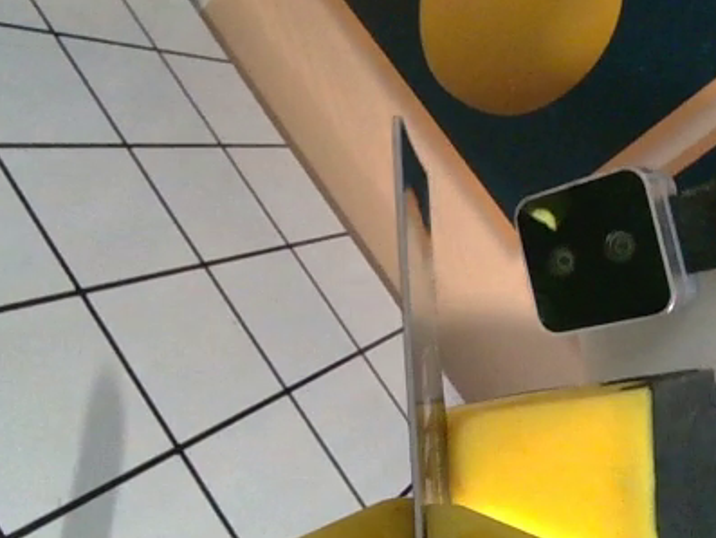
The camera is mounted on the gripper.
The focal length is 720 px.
Distance (the point at x=367, y=78, the point at x=45, y=266) (cm):
39
the point at x=316, y=401 depth from viewpoint (cm):
48
the point at x=45, y=266 distance to camera (cm):
39
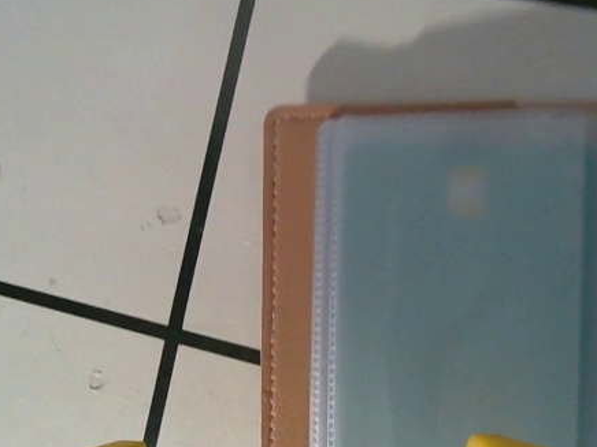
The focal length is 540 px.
Distance (the point at x=437, y=81, the point at x=521, y=309) (cm):
6
the point at x=240, y=149 depth from viewpoint (cm):
14
the point at x=188, y=321 distance to camera (cm):
14
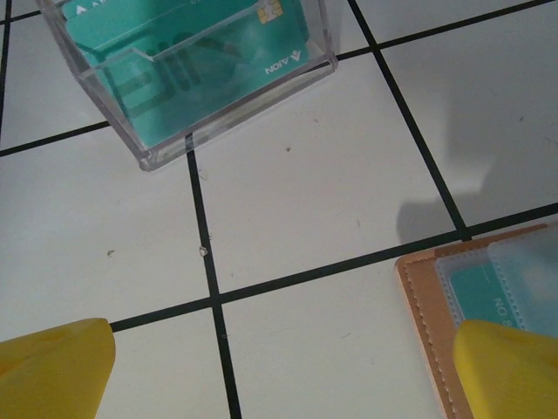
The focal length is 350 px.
Distance (the point at x=57, y=154, the point at x=247, y=54) (cm):
11
the point at x=345, y=120 depth from viewpoint (cm):
16
the point at x=77, y=131 distance to camera (cm):
17
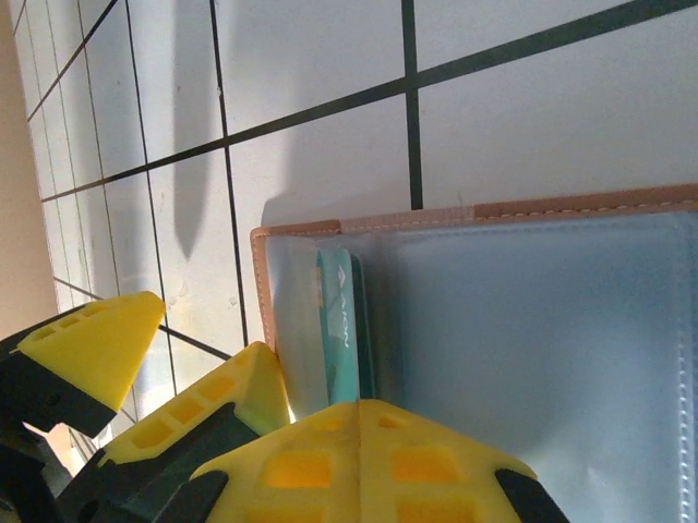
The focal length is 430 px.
Distance (the point at x=682, y=227, the point at x=494, y=124) (cm):
4
the point at x=264, y=107 depth from viewpoint (cm):
16
the point at x=494, y=124 distance to camera (cm):
9
